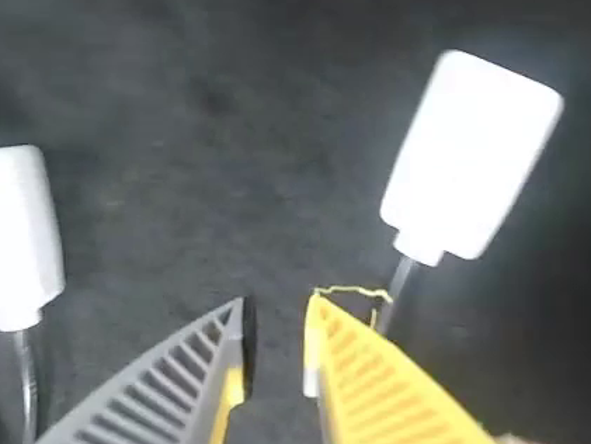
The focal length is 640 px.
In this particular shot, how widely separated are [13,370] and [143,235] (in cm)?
7.0

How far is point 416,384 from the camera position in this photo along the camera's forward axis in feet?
0.347

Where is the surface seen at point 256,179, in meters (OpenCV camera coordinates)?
(-0.012, -0.013, 0.196)

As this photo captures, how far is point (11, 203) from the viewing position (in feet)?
0.612

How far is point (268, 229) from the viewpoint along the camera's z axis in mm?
199

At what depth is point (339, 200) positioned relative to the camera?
7.67 inches

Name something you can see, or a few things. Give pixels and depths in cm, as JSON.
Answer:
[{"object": "black tabletop", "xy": [200, 17], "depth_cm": 18.5}, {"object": "white rectangular plastic block", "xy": [470, 158], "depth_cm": 17.7}]

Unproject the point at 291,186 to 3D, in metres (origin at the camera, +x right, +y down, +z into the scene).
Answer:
(-0.001, -0.011, 0.195)

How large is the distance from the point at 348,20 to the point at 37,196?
4.17 inches

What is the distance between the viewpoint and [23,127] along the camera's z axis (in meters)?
0.198

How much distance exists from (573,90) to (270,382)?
129mm

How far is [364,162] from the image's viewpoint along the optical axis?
0.627ft

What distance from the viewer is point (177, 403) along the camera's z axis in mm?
99

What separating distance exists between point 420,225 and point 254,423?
0.088 meters

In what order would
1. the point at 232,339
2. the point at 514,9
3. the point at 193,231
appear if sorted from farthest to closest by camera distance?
the point at 193,231 → the point at 514,9 → the point at 232,339

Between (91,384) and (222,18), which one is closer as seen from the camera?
(222,18)

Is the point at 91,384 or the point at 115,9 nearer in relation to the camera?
the point at 115,9

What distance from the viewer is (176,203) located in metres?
0.200
